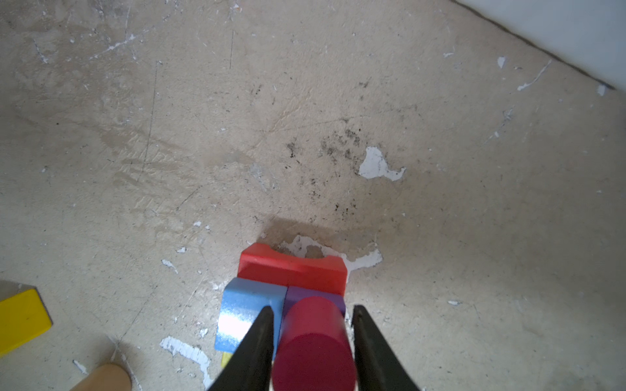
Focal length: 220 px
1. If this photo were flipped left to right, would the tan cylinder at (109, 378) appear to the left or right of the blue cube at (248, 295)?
right
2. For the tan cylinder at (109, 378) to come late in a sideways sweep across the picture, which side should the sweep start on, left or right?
right
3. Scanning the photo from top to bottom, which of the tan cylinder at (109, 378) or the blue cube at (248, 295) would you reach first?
the blue cube
